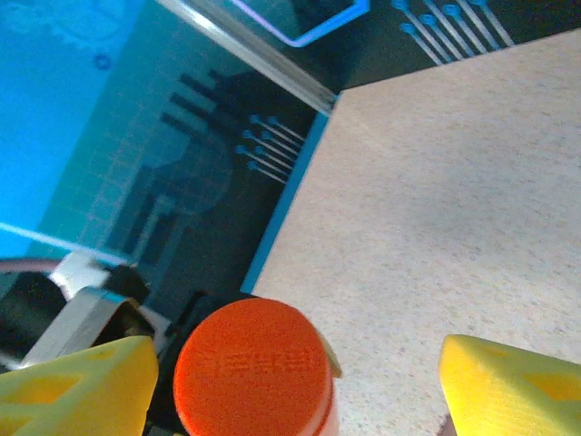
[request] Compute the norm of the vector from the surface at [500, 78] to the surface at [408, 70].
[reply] Roughly 182 millimeters
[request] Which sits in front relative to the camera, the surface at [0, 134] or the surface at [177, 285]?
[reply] The surface at [0, 134]
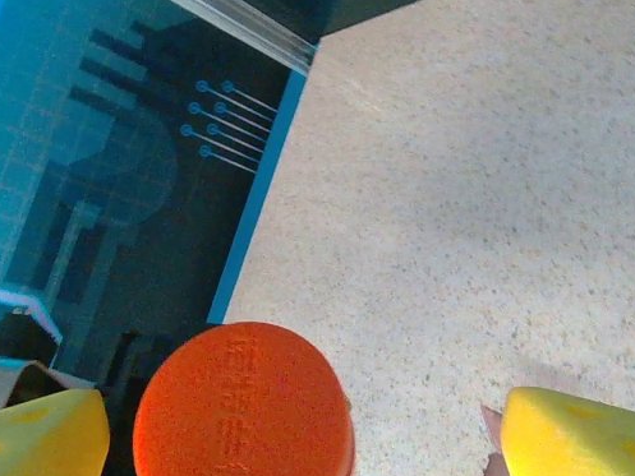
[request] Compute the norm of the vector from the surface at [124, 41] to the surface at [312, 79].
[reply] Roughly 278 millimeters
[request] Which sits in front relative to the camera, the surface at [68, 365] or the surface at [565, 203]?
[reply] The surface at [565, 203]
